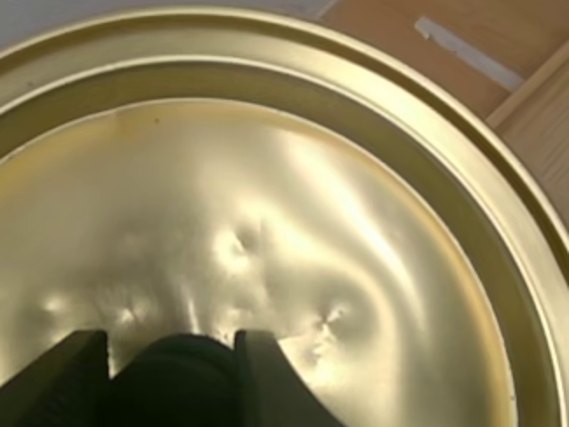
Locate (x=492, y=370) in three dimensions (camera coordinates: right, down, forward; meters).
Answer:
(0.042, 0.031, 0.140)

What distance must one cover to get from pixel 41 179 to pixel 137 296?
0.108ft

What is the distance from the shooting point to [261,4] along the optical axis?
1.417 feet

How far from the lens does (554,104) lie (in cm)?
41.6

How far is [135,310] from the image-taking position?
0.466ft

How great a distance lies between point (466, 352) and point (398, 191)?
3.5 cm

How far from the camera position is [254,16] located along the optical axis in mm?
142

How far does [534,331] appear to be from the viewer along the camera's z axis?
0.14 metres

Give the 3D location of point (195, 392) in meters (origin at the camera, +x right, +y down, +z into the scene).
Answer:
(-0.015, 0.030, 0.116)

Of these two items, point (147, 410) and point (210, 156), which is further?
point (210, 156)

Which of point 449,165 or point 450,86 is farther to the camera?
point 450,86

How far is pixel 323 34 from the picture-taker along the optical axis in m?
0.14

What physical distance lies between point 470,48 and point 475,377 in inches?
13.87

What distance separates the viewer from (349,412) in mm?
139

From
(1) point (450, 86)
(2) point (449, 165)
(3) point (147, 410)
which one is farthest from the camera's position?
(1) point (450, 86)

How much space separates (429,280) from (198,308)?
48 mm

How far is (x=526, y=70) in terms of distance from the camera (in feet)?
1.44

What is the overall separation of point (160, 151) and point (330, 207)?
3.8 centimetres

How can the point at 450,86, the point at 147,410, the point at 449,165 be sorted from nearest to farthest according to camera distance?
the point at 147,410 → the point at 449,165 → the point at 450,86

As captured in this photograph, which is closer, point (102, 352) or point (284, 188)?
point (102, 352)

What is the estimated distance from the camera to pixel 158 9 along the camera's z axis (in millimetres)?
141

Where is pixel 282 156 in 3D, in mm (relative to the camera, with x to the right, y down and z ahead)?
(-1, -12, 145)

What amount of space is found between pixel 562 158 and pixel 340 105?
300mm
